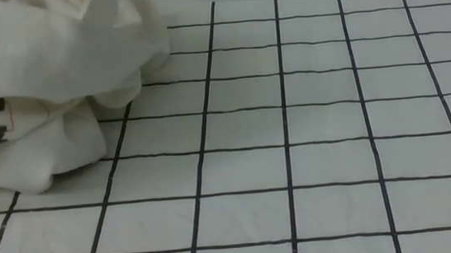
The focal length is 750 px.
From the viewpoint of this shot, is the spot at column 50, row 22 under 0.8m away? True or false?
True.
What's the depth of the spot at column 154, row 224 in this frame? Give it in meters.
0.371m.
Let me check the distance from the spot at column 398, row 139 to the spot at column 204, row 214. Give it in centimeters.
12.0cm.
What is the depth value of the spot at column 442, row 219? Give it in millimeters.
356mm.
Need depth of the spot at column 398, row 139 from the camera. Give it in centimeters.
41.3cm.
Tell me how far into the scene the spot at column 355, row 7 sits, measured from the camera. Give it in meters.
0.553m.
